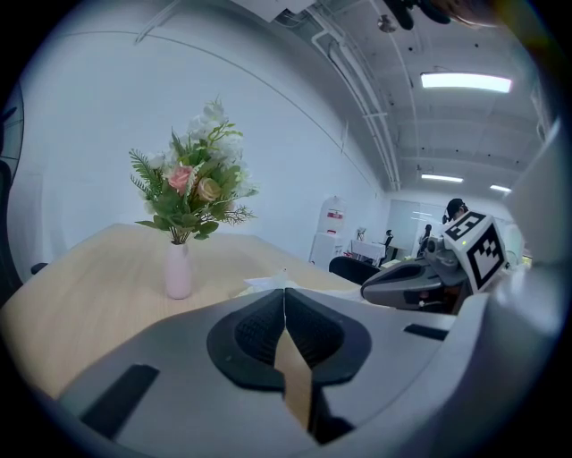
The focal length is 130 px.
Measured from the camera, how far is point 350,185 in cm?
210.9

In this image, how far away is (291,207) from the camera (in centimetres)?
131.8

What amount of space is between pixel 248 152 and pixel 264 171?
19.5cm

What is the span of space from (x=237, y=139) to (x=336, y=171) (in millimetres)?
1899

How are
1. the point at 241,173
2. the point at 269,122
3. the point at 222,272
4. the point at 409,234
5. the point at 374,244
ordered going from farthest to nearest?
1. the point at 409,234
2. the point at 374,244
3. the point at 269,122
4. the point at 222,272
5. the point at 241,173

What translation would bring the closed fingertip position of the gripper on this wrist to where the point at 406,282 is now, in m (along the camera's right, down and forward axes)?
(0.137, 0.014, 0.012)

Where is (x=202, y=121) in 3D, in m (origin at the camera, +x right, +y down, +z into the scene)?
(-0.095, -0.121, 0.117)

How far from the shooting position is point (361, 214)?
265.2 cm

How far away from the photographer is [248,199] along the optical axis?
1.000 metres

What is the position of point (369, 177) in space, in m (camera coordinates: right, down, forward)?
(1.930, -1.109, 2.688)

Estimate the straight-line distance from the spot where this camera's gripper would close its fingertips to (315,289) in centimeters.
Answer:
35.7

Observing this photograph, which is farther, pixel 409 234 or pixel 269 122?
pixel 409 234

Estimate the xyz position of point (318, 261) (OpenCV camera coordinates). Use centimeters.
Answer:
(41.6, 44.2, 161.3)

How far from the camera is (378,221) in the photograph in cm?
391.0

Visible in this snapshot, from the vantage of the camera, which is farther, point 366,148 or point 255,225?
point 366,148

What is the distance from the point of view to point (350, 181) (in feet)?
6.857

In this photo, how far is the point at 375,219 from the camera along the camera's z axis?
361.1cm

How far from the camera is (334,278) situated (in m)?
0.540

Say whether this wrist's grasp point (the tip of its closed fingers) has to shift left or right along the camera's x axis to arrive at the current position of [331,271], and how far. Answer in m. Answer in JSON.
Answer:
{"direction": "right", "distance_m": 0.334}

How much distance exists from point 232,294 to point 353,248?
2699 mm

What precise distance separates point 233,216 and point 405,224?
201.30 inches

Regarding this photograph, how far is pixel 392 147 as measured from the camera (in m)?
1.918

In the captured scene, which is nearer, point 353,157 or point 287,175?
point 287,175

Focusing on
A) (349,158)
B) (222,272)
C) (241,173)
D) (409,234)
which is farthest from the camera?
(409,234)

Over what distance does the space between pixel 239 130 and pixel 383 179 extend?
4.603 m

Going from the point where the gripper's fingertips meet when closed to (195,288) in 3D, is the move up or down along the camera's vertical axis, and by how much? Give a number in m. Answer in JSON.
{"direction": "down", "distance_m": 0.102}

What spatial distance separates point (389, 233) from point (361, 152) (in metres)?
2.268
